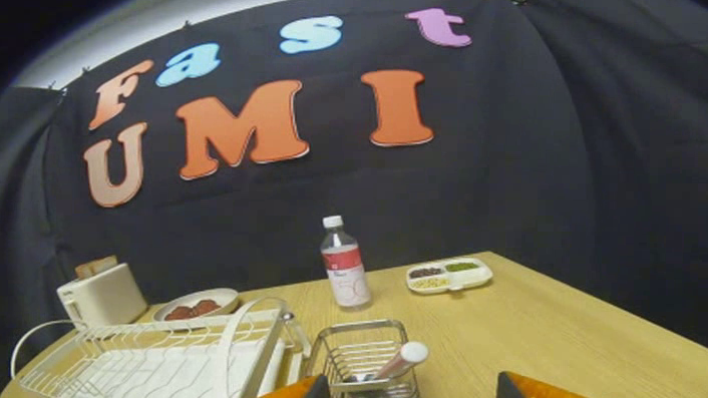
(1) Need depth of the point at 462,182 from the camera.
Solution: around 30.5 inches
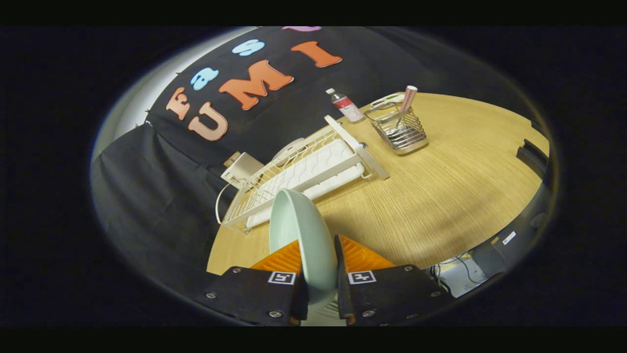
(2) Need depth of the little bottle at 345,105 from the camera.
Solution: around 19.0 inches
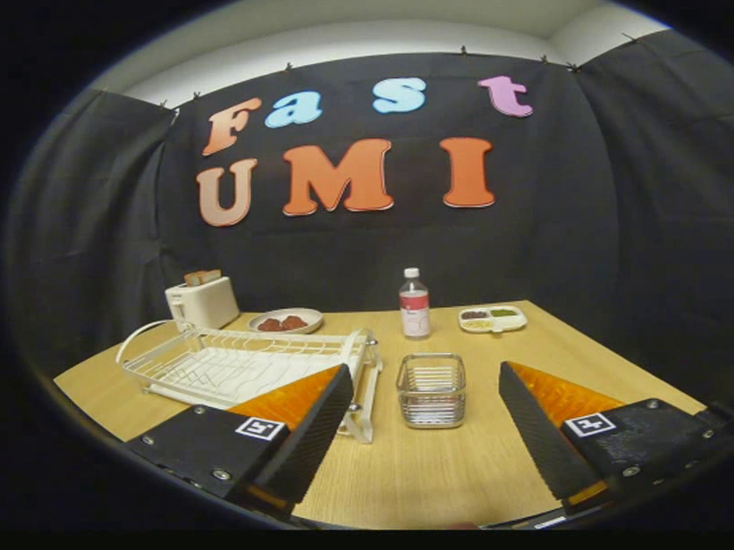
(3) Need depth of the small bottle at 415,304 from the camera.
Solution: around 22.7 inches
